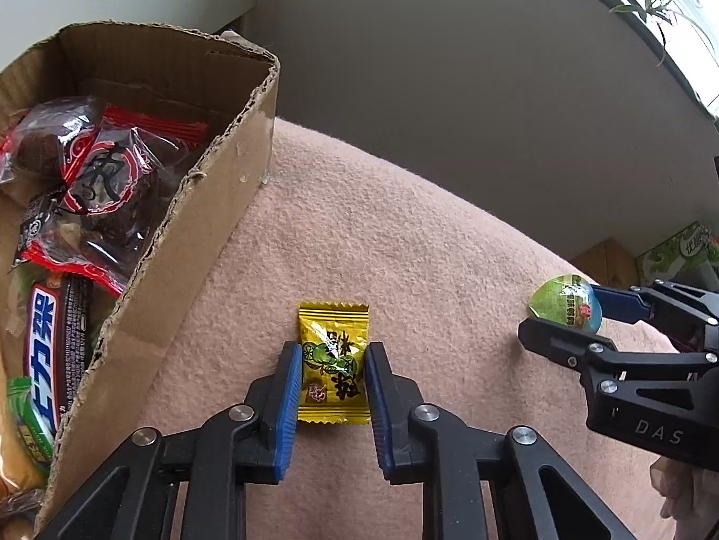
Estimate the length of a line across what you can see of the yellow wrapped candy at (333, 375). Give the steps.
Physical span: about 4.7 cm
Endpoints: (333, 304), (333, 424)
Span in the image = 424 - 304 = 120 px
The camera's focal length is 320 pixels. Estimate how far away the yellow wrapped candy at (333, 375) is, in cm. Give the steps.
Distance from the camera = focal length * physical span / span in the image = 320 * 4.7 / 120 = 12.5 cm
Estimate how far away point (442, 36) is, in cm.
40.3
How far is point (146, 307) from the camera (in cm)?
7.2
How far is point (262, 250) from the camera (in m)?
0.137
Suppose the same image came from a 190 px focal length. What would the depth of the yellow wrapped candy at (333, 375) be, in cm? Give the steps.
Distance from the camera = focal length * physical span / span in the image = 190 * 4.7 / 120 = 7.4 cm
